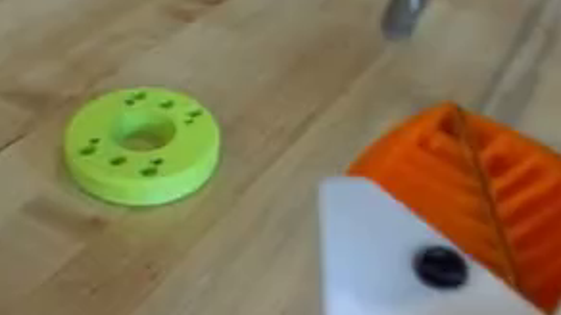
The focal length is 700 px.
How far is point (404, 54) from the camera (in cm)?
54.1
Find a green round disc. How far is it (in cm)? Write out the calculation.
Position in the image: (141, 148)
Edge pixels: (64, 147), (219, 147)
Span in pixels = 219 - 64 = 155 px
True span ≈ 8.7 cm
Distance = focal length · true span / span in pixels = 700 · 8.7 / 155 = 39.3 cm
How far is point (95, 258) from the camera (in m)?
0.356
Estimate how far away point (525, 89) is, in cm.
51.6
